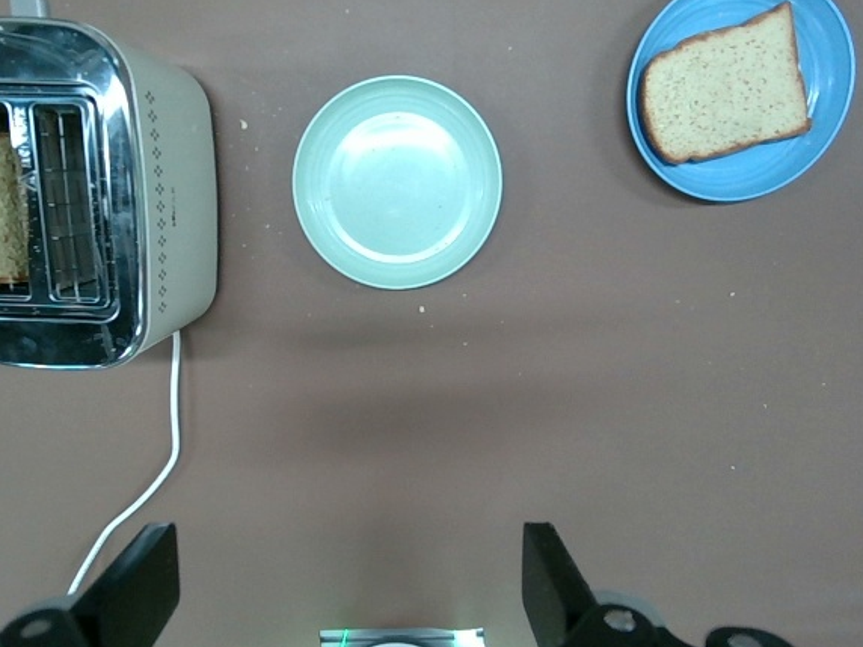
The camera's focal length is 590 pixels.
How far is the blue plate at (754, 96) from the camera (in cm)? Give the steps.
Actual size ≈ 19.8 cm
Edge pixels: (666, 8), (817, 159)
Apparent size = √((817 - 666)² + (159 - 8)²) = 214 px
Distance from the camera = focal length · actual size / apparent size = 590 · 19.8 / 214 = 54.6 cm
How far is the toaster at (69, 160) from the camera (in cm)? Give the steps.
Actual size ≈ 24.3 cm
Edge pixels: (58, 20), (87, 367)
Apparent size = √((87 - 58)² + (367 - 20)²) = 348 px
Distance from the camera = focal length · actual size / apparent size = 590 · 24.3 / 348 = 41.2 cm
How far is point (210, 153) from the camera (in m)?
0.552
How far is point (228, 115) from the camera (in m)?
0.571
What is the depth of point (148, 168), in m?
0.425
